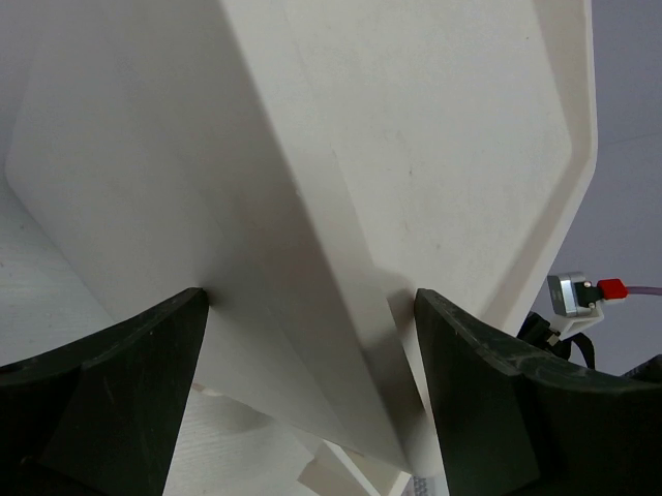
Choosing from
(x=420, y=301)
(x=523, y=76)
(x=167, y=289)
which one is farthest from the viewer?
(x=523, y=76)

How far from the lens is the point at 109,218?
0.161 meters

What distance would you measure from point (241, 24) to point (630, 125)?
68.5 centimetres

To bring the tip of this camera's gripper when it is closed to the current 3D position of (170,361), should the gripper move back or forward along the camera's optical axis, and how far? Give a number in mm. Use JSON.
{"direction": "back", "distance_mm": 34}

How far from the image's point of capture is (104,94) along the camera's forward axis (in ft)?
0.358

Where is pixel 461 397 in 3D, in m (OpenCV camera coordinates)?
(0.034, 0.035, 0.098)

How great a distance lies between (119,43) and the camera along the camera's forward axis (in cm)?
9.2

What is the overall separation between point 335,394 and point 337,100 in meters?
0.110

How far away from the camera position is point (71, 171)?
0.528 ft

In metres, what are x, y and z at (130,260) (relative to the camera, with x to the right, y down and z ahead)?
(-0.082, 0.004, 0.172)

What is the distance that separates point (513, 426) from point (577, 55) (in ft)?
0.956

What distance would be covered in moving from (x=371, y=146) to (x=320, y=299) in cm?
9.3

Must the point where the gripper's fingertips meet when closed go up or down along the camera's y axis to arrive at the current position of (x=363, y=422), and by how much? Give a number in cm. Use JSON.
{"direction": "down", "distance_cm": 3.5}

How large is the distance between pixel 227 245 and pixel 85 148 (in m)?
0.071

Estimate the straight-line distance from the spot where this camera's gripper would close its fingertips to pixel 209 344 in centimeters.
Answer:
5.1

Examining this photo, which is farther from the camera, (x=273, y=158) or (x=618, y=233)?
(x=618, y=233)

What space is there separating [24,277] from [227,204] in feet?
0.800

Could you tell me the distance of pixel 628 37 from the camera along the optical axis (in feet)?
1.462

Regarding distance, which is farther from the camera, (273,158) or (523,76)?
(523,76)

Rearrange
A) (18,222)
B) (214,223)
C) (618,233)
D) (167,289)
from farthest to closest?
1. (618,233)
2. (18,222)
3. (167,289)
4. (214,223)

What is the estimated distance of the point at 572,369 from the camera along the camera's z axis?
7.5 centimetres

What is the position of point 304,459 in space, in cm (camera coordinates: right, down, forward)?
(-1.9, 20.8, 40.4)

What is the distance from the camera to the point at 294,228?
91 mm

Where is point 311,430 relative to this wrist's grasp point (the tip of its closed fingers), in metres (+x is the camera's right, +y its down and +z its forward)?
(0.001, 0.052, 0.007)

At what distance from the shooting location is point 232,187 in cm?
9.5

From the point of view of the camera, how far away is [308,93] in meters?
0.084

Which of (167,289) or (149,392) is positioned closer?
(149,392)
